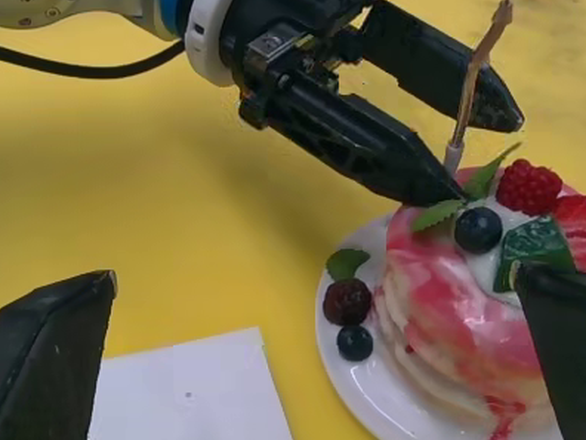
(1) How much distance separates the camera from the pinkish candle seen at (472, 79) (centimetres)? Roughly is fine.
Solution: 19 centimetres.
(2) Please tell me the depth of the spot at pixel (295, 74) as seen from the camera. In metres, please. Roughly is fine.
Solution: 0.20 metres.
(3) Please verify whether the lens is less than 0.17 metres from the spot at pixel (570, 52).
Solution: No.
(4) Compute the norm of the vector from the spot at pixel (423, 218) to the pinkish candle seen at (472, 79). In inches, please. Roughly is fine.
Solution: 2 inches.
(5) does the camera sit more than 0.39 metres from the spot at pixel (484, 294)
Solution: No.
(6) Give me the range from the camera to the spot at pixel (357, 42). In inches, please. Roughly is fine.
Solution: 9 inches.
